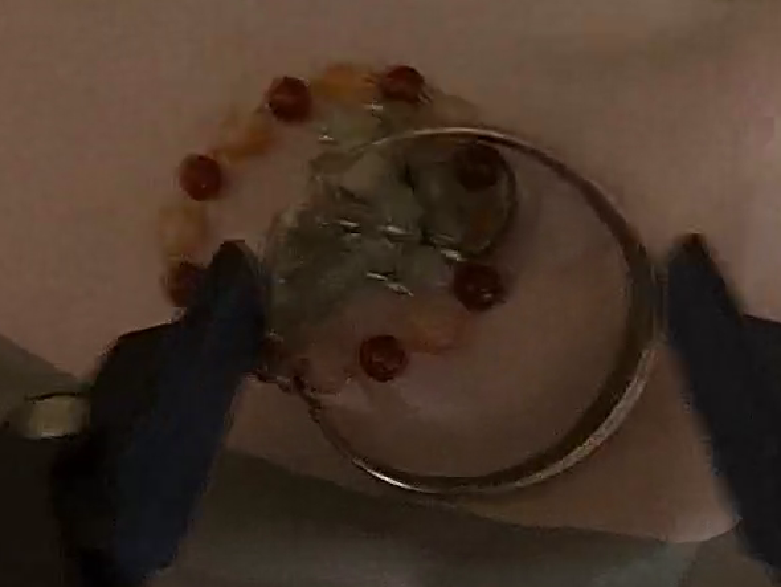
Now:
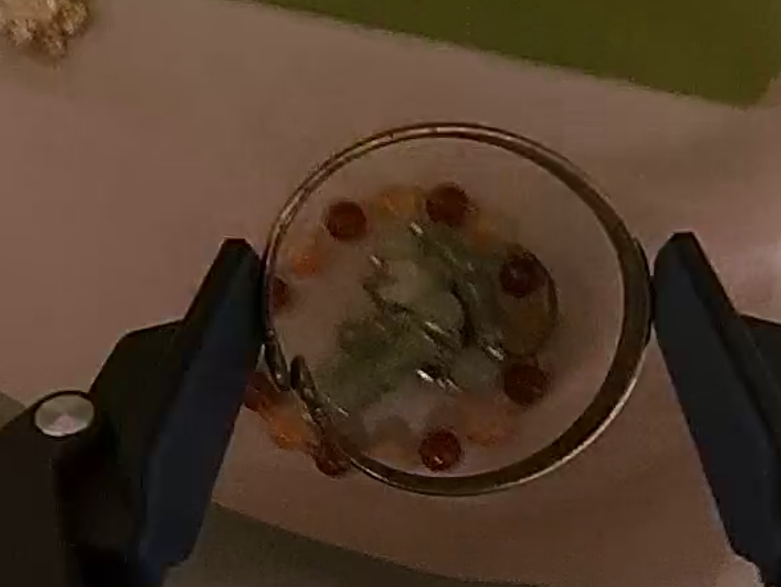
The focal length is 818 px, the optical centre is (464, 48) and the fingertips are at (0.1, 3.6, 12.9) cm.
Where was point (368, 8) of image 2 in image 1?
out of view
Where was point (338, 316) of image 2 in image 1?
[280, 203]
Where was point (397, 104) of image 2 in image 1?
out of view
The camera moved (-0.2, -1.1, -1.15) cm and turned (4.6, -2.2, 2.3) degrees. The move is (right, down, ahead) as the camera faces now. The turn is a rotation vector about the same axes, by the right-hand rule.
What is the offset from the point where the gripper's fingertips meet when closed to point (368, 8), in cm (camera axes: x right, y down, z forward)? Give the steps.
Match in image 1: out of view, so can't triangulate
Depth ~ 15.9 cm
Right of the camera = (x - centre x) * depth / focal length = (368 - 464) * 15.9 / 818 = -1.9 cm
Down from the camera = (y - centre y) * depth / focal length = (8 - 48) * 15.9 / 818 = -0.8 cm
From the fingertips = (right, down, depth) - fingertips = (-1.9, -0.8, 15.9) - (0.1, 3.6, 12.9) = (-2.0, -4.4, 3.0) cm
Between the fingers? no
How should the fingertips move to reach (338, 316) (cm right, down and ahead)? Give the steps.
Match in image 1: (280, 203)
Lens distortion: too large to triangulate
Depth ~ 14.4 cm
Right of the camera ~ -2.3 cm
Down from the camera ~ 4.9 cm
From the fingertips = (right, down, depth) - fingertips = (-2.3, 4.9, 14.4) - (0.1, 3.6, 12.9) = (-2.4, 1.3, 1.5) cm
Between the fingers? maybe
